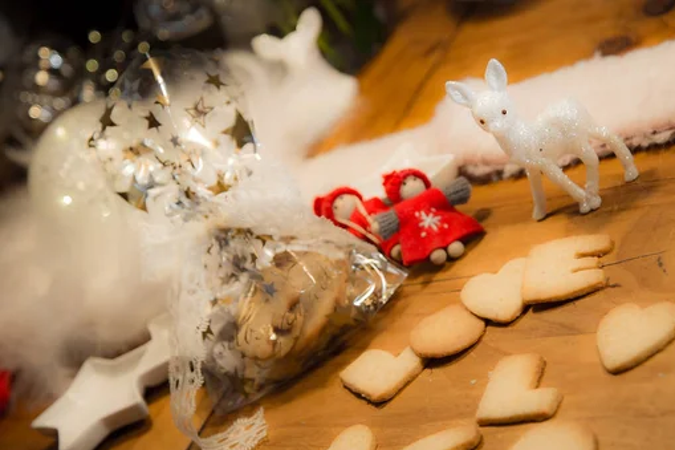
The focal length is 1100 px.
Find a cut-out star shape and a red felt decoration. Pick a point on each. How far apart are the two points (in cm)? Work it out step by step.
Cut-out star shape: at (106, 394), depth ≈ 59.0 cm
Red felt decoration: at (430, 226), depth ≈ 56.2 cm
Gap across the image ≈ 19.4 cm
Depth gap = 59.0 - 56.2 = 2.8 cm
Distance = √(gap across the image² + depth gap²) = √(19.4² + 2.8²) = 19.6 cm
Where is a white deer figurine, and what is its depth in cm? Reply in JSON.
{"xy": [543, 138], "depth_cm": 51.7}
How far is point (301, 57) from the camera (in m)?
0.739
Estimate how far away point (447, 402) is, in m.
0.478
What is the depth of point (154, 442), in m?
0.554
